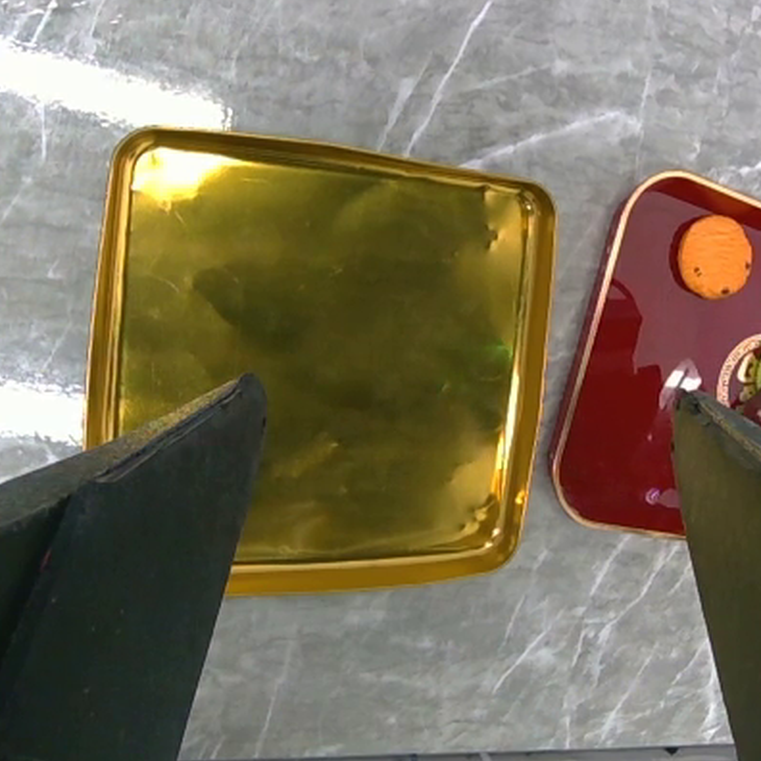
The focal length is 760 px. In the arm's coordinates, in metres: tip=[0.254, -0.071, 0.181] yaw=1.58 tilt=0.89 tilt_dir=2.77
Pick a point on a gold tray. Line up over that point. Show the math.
Gold tray: at (379, 283)
Where the gripper would land: (310, 326)
Offset right in the picture ~ 0.028 m
Offset up in the picture ~ 0.017 m
Picture right, in the arm's axes = (cos(yaw), sin(yaw)) = (cos(1.58), sin(1.58)) = (-0.009, 1.000)
Picture up, in the arm's axes = (-sin(yaw), cos(yaw)) = (-1.000, -0.009)
Move = offset right * picture right + offset up * picture up = 0.028 * (-0.009, 1.000) + 0.017 * (-1.000, -0.009) = (-0.017, 0.028) m
Target = tip + move = (0.254, -0.071) + (-0.017, 0.028) = (0.237, -0.043) m
Length of the move = sqrt((-0.017)**2 + 0.028**2) = 0.033 m
Lined up before the move (within 0.02 m)? 0.033 >= 0.02, so no
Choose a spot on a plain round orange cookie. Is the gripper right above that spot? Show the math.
Plain round orange cookie: at (713, 254)
Where the gripper would land: (310, 326)
Offset right in the picture ~ 0.192 m
Offset up in the picture ~ 0.031 m
Picture right, in the arm's axes = (cos(yaw), sin(yaw)) = (cos(1.58), sin(1.58)) = (-0.009, 1.000)
Picture up, in the arm's axes = (-sin(yaw), cos(yaw)) = (-1.000, -0.009)
Move = offset right * picture right + offset up * picture up = 0.192 * (-0.009, 1.000) + 0.031 * (-1.000, -0.009) = (-0.033, 0.192) m
Target = tip + move = (0.254, -0.071) + (-0.033, 0.192) = (0.221, 0.121) m
Length of the move = sqrt((-0.033)**2 + 0.192**2) = 0.195 m
Lined up (within 0.02 m)? 0.195 >= 0.02, so no
